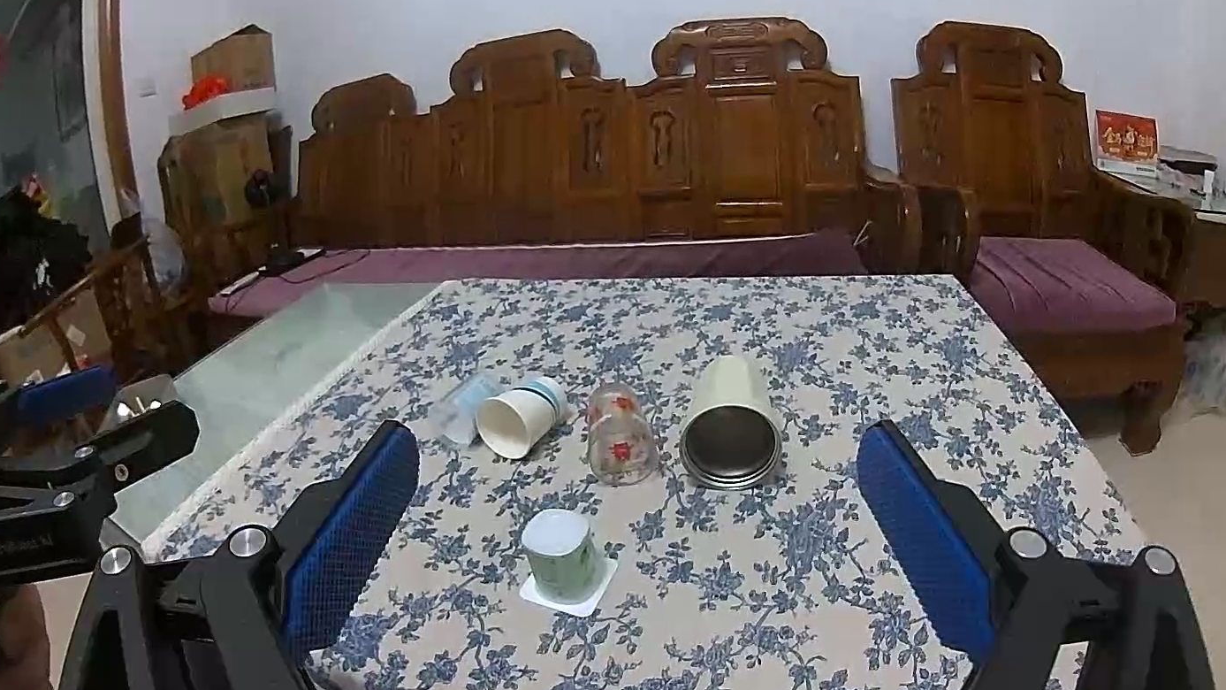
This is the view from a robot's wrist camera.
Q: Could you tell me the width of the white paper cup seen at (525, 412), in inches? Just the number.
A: 2.3
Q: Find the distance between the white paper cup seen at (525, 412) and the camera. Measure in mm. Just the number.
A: 523
